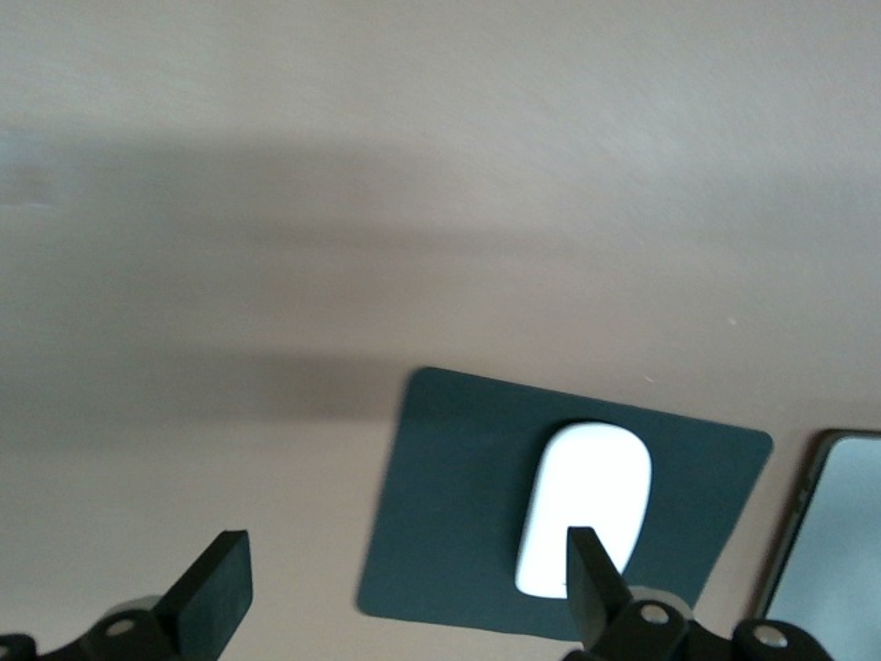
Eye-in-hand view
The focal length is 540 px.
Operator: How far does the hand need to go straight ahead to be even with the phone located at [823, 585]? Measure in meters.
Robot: 0.15 m.
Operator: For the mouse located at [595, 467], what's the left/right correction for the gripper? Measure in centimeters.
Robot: 9 cm right.
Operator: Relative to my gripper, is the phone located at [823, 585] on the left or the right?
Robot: Right.
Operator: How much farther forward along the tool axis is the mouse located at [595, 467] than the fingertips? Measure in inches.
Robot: 4 in.
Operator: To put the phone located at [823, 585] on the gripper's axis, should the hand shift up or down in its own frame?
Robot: Down.
